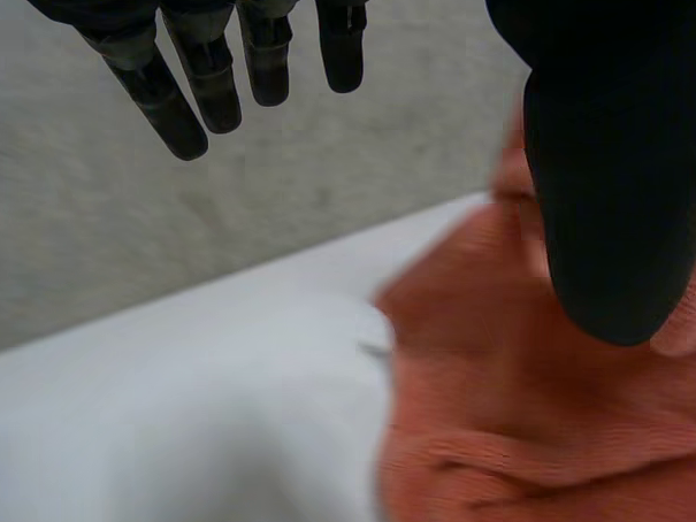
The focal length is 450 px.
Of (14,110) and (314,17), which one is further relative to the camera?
(314,17)

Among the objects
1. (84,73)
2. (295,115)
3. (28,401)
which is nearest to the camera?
(28,401)

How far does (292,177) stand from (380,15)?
0.281 meters

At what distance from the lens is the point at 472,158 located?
33.36 inches

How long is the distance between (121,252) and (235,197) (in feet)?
0.524

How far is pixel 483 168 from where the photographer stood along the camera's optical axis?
0.868 m

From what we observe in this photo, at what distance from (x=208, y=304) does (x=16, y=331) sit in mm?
215

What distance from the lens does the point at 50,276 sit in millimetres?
527

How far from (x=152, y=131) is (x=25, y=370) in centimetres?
29.7

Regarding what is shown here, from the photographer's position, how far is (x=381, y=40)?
69.0 cm

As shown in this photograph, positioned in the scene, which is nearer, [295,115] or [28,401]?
[28,401]

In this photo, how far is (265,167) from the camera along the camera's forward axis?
0.637 m

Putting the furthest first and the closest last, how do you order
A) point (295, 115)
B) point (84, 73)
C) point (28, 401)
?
point (295, 115) → point (84, 73) → point (28, 401)

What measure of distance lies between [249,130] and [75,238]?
0.829 ft

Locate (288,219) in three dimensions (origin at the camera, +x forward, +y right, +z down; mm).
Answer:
(672, -88, -62)

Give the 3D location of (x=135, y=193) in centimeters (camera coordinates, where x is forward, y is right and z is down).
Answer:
(55.6, -26.1, -8.3)

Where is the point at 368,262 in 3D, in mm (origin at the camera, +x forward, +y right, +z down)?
(581, 27, 2)

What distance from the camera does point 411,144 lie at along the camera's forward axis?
0.764 meters

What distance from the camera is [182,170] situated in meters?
0.580

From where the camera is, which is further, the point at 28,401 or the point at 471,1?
the point at 471,1

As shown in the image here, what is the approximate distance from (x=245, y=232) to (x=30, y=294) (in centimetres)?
26.3

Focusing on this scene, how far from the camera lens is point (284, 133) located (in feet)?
2.103

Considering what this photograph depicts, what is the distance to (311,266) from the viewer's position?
0.612 m
